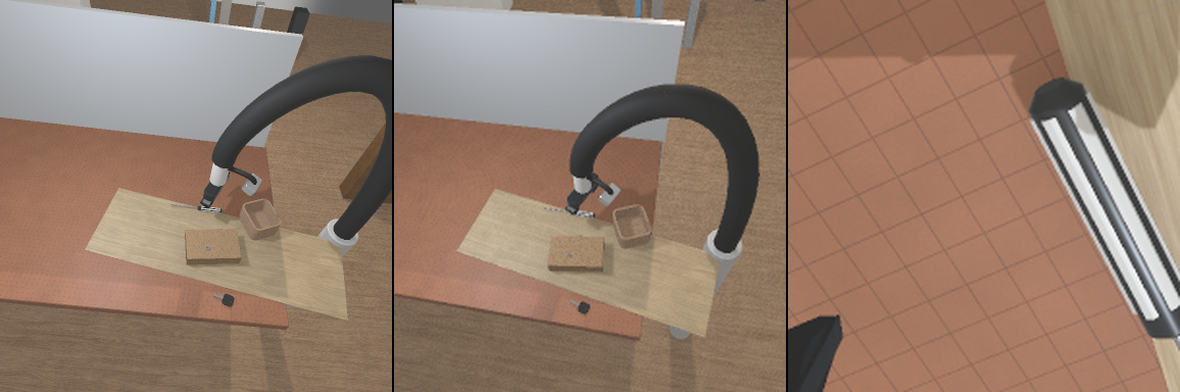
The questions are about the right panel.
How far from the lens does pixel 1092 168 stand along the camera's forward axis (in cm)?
16.1

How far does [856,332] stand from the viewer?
0.688 ft

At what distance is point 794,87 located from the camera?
0.178m

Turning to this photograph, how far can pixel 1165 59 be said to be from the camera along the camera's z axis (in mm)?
160
